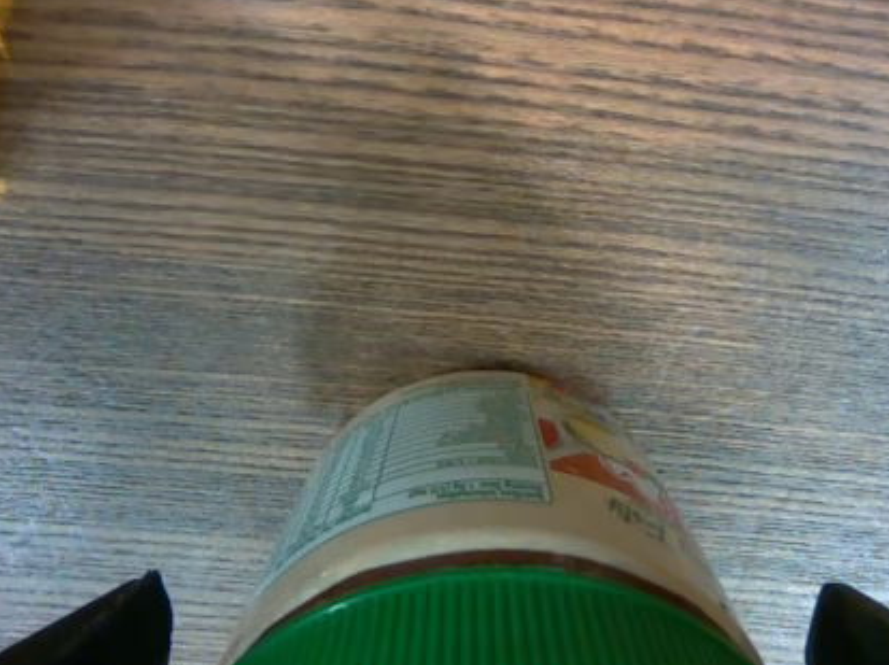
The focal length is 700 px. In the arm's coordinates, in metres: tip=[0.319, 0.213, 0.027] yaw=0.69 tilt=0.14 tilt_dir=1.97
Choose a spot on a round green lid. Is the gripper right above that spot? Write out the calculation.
Round green lid: pixel (487, 655)
Going straight down, the gripper lands at: (479, 484)
Offset right in the image: about -0.001 m
Offset up in the image: about 0.019 m, after correcting for the viewing angle (in raw pixels, the point is below the landing spot)
Image right, in the arm's axes = (cos(yaw), sin(yaw)) = (cos(0.69), sin(0.69)) = (0.771, 0.637)
Image up, in the arm's axes = (-sin(yaw), cos(yaw)) = (-0.637, 0.771)
Move = offset right * image right + offset up * image up = -0.001 * (0.771, 0.637) + 0.019 * (-0.637, 0.771) = (-0.013, 0.014) m
New position = tip + move = (0.319, 0.213) + (-0.013, 0.014) = (0.306, 0.227) m
Length of the move = sqrt((-0.013)^2 + 0.014^2) = 0.019 m
Lined up (within 0.02 m)? 0.019 < 0.02, so yes
